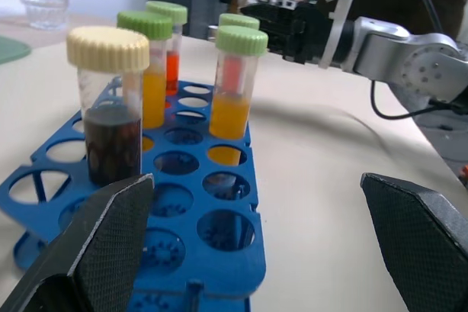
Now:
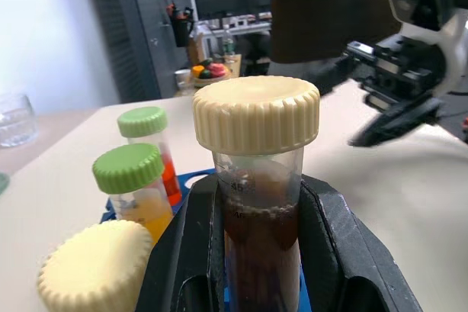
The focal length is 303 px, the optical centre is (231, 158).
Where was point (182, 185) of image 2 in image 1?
[181, 88]
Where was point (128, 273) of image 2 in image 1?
[127, 48]
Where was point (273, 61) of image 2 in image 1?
hidden
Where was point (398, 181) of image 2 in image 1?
[361, 152]
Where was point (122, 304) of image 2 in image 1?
[116, 66]
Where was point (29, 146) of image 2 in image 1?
[55, 34]
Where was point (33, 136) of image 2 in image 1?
[61, 26]
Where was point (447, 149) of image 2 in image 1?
[415, 146]
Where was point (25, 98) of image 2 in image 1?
out of view
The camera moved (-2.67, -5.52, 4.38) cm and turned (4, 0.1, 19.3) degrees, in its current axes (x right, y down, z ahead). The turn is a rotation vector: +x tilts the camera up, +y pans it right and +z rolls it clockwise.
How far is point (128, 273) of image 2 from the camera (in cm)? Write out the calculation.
Match in image 1: (127, 48)
Lens distortion: small
With the camera's turn undone = (127, 48) rotated by (-4, -0.1, -19.3) degrees = (102, 110)
Disparity in y = 110 − 273 = -163 px
Pixels from centre = 110 − 158 = -48 px
Depth = (focal length × move down − pixels from centre × move ahead) / disparity = (303 × (-5.52) − (-48) × 4.38) / (-163) = (-1672.56 − (-210.24)) / (-163) = -1462.32 / (-163) = 9.0 cm
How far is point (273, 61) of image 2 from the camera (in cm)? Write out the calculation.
Match in image 1: hidden, so can't triangulate
Estimated depth ≈ 90.7 cm
